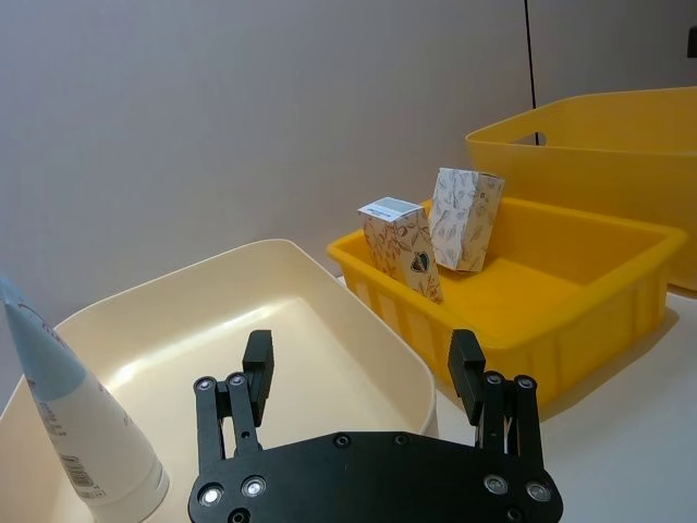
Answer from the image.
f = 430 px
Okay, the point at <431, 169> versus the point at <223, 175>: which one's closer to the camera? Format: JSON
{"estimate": "point at <223, 175>"}

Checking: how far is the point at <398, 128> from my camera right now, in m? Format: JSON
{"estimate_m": 0.506}

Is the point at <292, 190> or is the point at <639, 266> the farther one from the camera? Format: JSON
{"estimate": "point at <292, 190>"}

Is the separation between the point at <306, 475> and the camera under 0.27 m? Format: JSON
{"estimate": true}

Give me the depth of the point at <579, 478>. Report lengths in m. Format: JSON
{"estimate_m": 0.231}

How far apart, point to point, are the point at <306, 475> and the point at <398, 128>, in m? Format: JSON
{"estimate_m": 0.452}

